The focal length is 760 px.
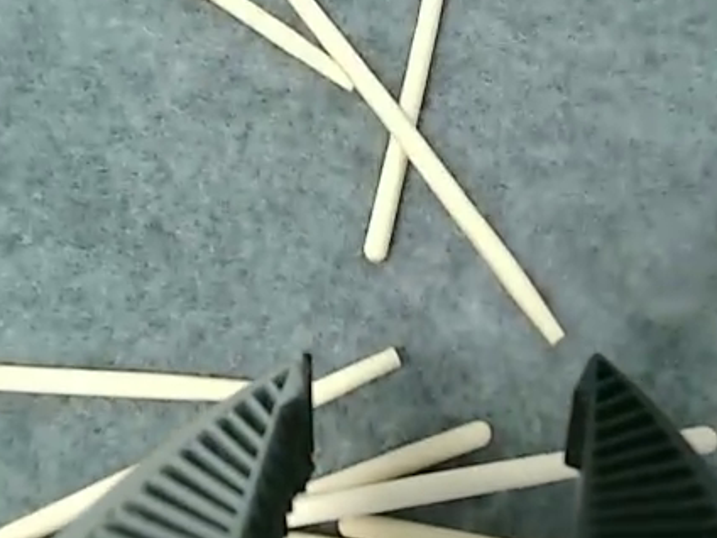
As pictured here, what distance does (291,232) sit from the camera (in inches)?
7.18

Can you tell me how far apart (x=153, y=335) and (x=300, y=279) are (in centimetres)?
3.5

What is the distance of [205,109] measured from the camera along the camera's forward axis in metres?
0.194

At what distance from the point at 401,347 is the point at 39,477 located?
82 mm

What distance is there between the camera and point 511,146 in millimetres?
190

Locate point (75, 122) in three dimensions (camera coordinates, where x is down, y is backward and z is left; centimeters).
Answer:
(-3.6, -19.2, 7.0)

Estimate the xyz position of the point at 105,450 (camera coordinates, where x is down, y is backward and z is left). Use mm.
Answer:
(39, -165, 54)

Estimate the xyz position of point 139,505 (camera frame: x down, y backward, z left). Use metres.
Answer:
(0.029, -0.094, 0.027)

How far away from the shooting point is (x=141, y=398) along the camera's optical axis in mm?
169

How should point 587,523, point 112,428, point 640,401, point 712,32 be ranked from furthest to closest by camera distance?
point 712,32
point 112,428
point 640,401
point 587,523

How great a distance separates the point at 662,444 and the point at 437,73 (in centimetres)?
12.3

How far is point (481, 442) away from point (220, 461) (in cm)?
7.7

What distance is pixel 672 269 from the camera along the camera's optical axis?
0.179 m

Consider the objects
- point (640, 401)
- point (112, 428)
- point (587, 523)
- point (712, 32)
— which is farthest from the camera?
point (712, 32)

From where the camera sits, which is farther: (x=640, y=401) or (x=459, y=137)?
(x=459, y=137)

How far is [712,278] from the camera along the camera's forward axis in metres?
0.179

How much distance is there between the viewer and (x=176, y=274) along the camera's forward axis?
179 millimetres

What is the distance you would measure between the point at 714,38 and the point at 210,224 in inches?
5.54

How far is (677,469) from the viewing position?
0.316 ft

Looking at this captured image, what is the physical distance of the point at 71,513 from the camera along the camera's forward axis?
0.160m

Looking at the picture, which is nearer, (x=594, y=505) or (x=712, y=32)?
(x=594, y=505)

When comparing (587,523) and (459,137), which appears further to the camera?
(459,137)

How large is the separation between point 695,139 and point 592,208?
34 mm
